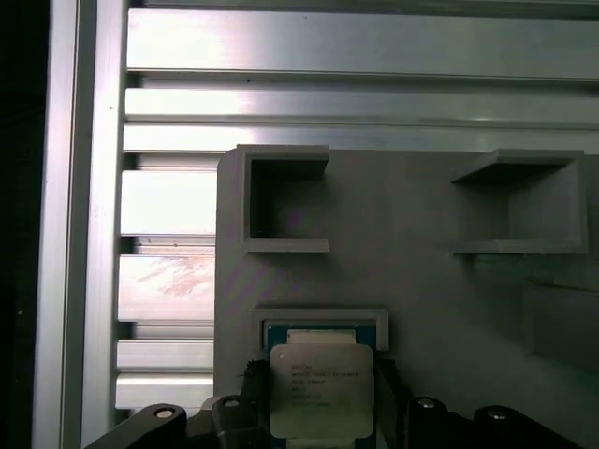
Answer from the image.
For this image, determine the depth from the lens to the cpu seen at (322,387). 14.8 cm from the camera.
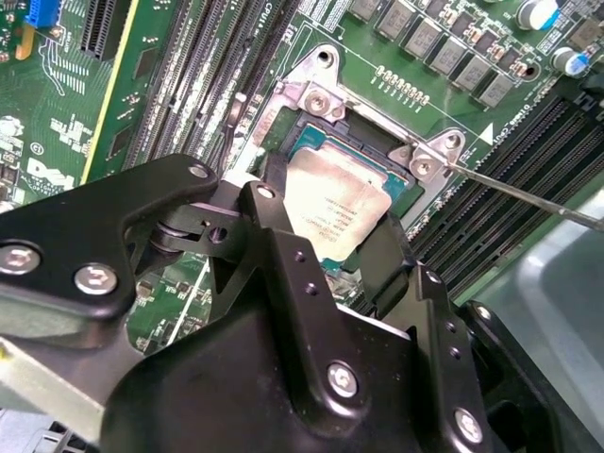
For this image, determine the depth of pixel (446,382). 7.6 cm from the camera.
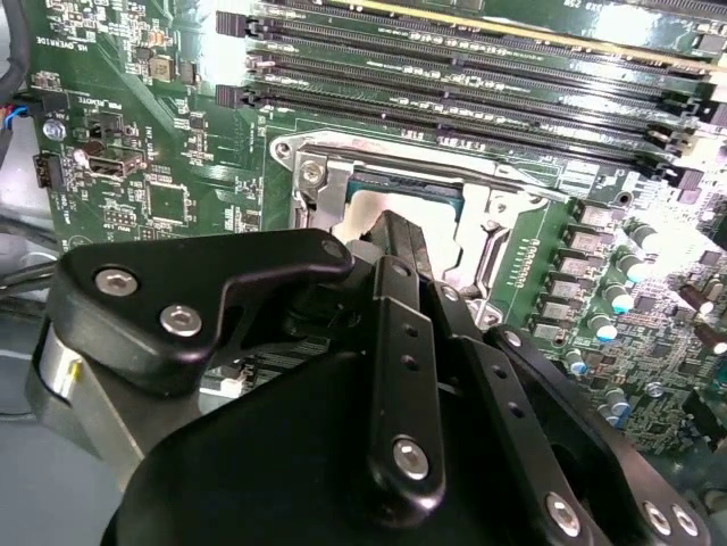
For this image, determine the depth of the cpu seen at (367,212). 16.8 cm from the camera.
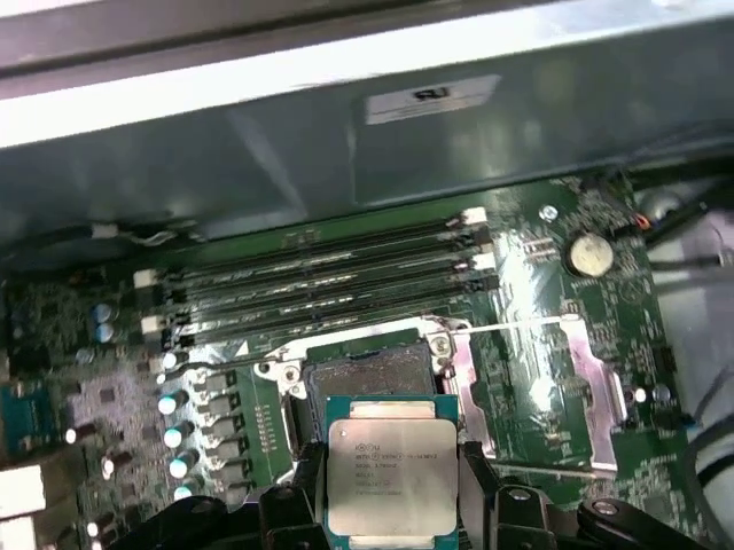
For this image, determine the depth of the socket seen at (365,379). 21.0 cm from the camera.
